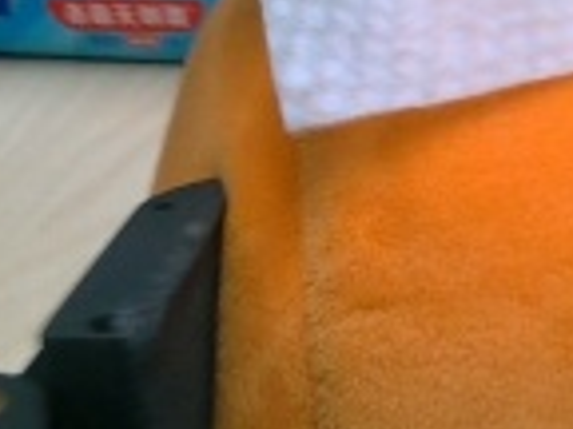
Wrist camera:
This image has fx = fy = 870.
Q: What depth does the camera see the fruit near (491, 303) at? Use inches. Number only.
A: 2.9
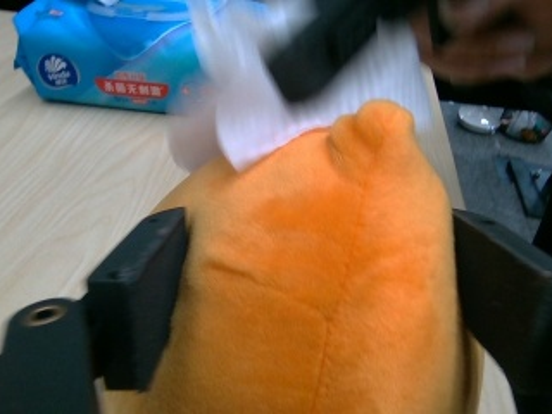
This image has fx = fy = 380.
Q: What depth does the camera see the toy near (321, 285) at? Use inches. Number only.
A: 3.1
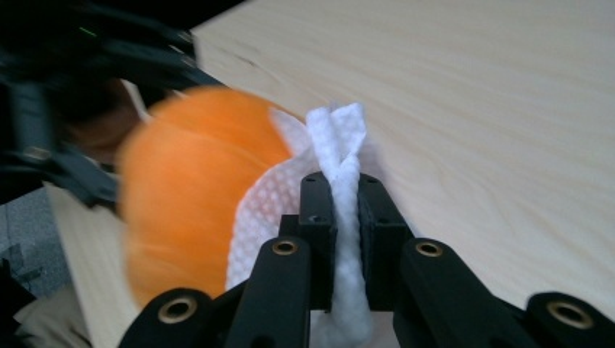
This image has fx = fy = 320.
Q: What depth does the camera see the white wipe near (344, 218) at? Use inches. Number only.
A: 3.6
